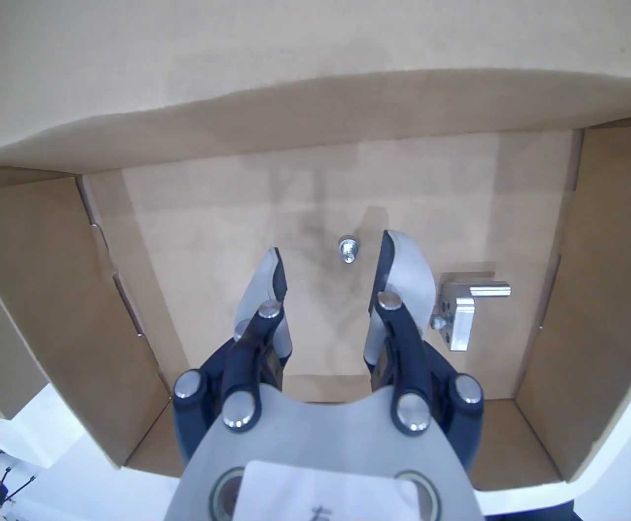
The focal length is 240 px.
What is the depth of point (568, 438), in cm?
13.0
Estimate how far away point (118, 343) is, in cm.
16.1
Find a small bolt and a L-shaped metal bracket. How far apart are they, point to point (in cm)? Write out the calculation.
Small bolt: at (348, 250), depth ≈ 14.4 cm
L-shaped metal bracket: at (461, 312), depth ≈ 13.4 cm
Gap in the image plane ≈ 7.2 cm
Depth gap = 14.4 - 13.4 = 1.0 cm
Distance = sqrt(gap in the image plane^2 + depth gap^2) = sqrt(7.2^2 + 1.0^2) = 7.3 cm
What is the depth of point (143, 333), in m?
0.18
